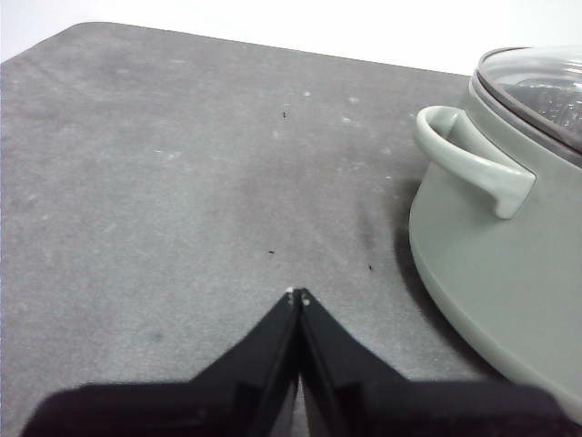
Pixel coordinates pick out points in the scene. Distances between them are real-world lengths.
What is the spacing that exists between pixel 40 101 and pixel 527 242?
45.7 cm

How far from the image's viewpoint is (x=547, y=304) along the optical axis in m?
0.182

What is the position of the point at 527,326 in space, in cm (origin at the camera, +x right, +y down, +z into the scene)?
(10.6, 5.0, 19.2)

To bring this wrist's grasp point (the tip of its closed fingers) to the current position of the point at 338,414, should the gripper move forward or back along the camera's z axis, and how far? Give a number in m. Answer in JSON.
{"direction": "back", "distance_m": 0.062}

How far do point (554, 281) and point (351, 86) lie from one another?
1.560ft

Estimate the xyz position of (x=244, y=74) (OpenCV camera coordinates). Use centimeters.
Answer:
(-7.5, -20.2, 57.6)

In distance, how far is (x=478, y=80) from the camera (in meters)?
0.235

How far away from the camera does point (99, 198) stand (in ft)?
1.030

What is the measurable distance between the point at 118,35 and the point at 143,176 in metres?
0.409

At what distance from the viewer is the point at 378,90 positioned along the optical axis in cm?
60.6

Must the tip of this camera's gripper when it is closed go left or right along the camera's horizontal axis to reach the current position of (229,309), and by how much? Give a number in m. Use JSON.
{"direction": "left", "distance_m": 0.041}

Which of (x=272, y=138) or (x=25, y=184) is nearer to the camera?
(x=25, y=184)

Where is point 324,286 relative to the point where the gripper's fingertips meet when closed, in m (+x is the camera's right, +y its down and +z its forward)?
(0.018, 0.018, 0.143)

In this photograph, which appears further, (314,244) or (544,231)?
(314,244)

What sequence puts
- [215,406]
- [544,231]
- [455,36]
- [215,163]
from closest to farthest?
[215,406] → [544,231] → [215,163] → [455,36]

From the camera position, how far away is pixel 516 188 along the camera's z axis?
178 millimetres

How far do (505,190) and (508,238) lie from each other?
0.026 m

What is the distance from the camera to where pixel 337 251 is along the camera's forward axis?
0.305 metres

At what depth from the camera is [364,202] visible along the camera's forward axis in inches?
14.25

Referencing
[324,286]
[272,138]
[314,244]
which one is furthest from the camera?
[272,138]

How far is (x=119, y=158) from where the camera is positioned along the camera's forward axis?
0.361 metres

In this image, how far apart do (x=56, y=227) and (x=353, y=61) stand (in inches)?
22.19

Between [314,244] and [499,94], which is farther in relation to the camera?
[314,244]

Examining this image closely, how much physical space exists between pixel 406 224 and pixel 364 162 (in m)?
0.101

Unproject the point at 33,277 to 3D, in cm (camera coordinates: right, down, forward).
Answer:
(-15.7, 3.4, 24.7)

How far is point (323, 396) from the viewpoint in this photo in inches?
3.32

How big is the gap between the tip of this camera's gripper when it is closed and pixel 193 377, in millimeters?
110
